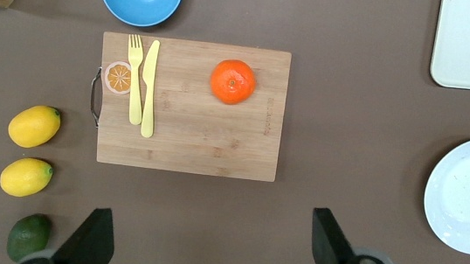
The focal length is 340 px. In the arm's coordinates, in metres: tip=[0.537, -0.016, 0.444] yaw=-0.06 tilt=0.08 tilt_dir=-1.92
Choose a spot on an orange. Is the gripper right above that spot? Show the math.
Orange: pixel (233, 79)
Where the gripper would land: (234, 87)
Gap right in the picture ≈ -0.001 m
Gap up in the picture ≈ 0.013 m
Picture right, in the arm's axes = (cos(yaw), sin(yaw)) = (cos(-0.06), sin(-0.06)) = (0.998, -0.060)
Picture up, in the arm's axes = (-sin(yaw), cos(yaw)) = (0.060, 0.998)
Move = gap right × picture right + gap up × picture up = -0.001 × (0.998, -0.060) + 0.013 × (0.060, 0.998) = (0.000, 0.013) m
Goal = tip + move = (0.537, -0.016) + (0.000, 0.013) = (0.537, -0.003) m
Length of the move = √(0.000² + 0.013²) = 0.013 m
Lined up (within 0.02 m)? 0.013 < 0.02, so yes
